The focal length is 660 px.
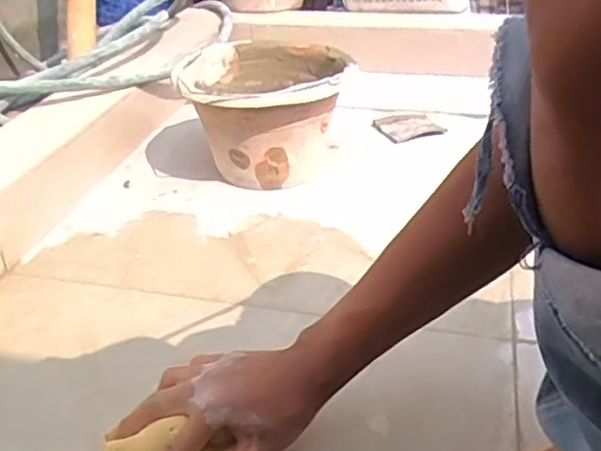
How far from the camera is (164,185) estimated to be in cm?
96.5

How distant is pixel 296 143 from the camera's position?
91.1 centimetres

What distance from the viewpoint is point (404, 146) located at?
107.0cm

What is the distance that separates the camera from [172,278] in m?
0.774

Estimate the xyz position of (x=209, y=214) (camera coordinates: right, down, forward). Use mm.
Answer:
(-124, -15, 893)

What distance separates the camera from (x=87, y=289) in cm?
75.4

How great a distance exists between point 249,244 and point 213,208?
0.346 feet

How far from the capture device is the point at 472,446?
0.553 m

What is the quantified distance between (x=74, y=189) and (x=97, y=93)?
0.585ft

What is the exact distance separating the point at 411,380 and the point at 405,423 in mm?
61

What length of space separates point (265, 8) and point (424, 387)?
1057 mm

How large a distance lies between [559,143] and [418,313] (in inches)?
11.10

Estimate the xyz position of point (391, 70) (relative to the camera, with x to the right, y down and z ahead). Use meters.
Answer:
(0.177, -0.301, 1.277)

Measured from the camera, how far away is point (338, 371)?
19.56 inches

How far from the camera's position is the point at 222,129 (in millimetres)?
869

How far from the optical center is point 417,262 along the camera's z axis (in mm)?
476

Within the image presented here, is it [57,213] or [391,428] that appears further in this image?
[57,213]

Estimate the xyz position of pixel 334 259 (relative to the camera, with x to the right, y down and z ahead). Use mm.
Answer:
(41, 41, 794)

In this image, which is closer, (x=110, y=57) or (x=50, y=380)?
(x=50, y=380)

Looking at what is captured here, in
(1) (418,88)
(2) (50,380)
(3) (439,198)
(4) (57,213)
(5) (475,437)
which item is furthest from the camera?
(1) (418,88)

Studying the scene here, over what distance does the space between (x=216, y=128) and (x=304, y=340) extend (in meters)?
0.426

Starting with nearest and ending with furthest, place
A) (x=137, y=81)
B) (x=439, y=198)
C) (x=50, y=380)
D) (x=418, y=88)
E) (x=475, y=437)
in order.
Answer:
(x=439, y=198)
(x=475, y=437)
(x=50, y=380)
(x=137, y=81)
(x=418, y=88)

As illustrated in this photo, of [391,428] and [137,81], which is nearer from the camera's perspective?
[391,428]
